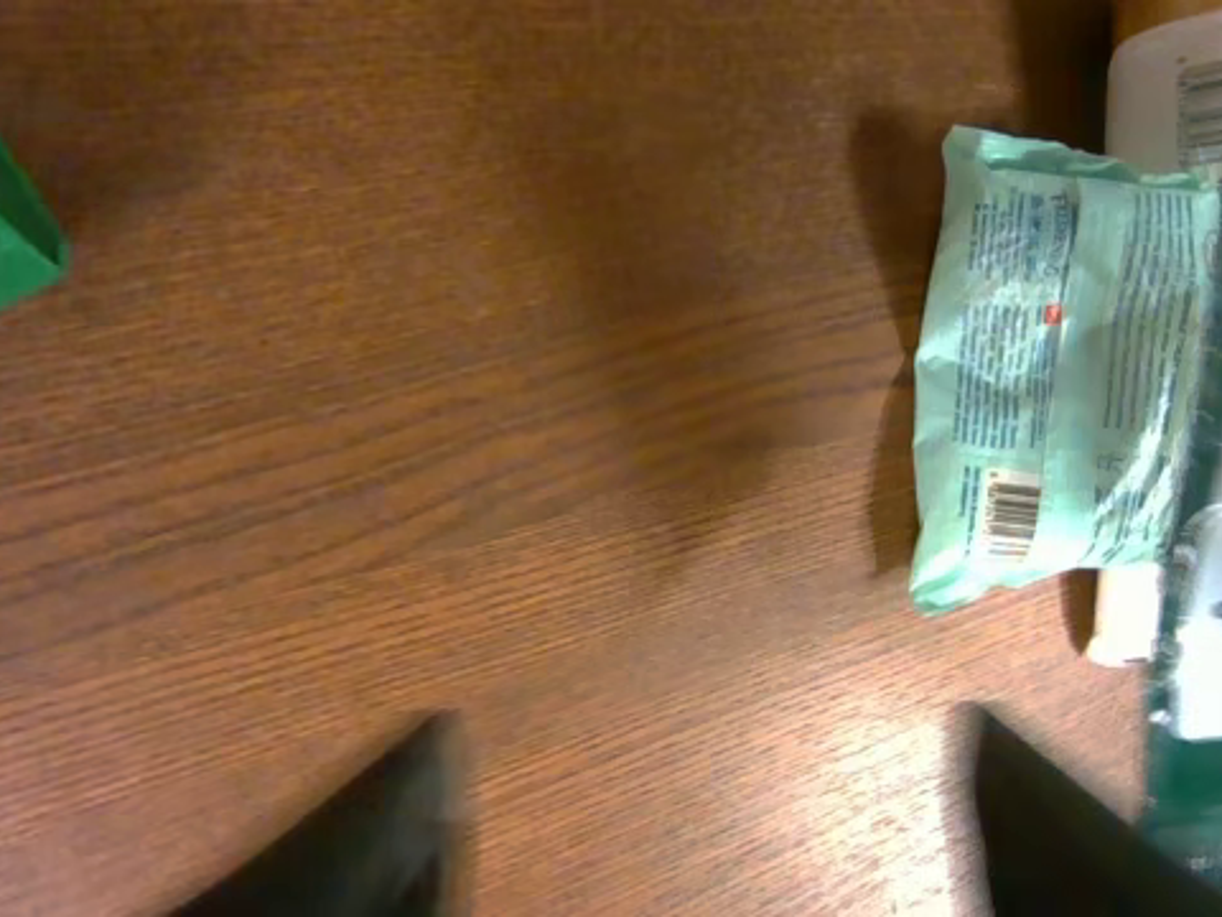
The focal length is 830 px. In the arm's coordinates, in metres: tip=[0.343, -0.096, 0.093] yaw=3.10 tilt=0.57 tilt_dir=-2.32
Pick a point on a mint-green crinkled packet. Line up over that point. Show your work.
Mint-green crinkled packet: pixel (1057, 355)
Going straight down, the gripper lands at: (534, 587)
Error right in the image ≈ 0.130 m
Error up in the image ≈ 0.058 m
Image right, in the arm's axes = (cos(yaw), sin(yaw)) = (cos(3.10), sin(3.10)) = (-0.999, 0.042)
Image up, in the arm's axes = (-sin(yaw), cos(yaw)) = (-0.042, -0.999)
Move = error right × image right + error up × image up = 0.130 × (-0.999, 0.042) + 0.058 × (-0.042, -0.999) = (-0.132, -0.052) m
Goal = tip + move = (0.343, -0.096) + (-0.132, -0.052) = (0.211, -0.148) m
Distance to move = √((-0.132)² + (-0.052)²) = 0.142 m
Lined up before the move (within 0.02 m)? 0.142 ≥ 0.02, so no
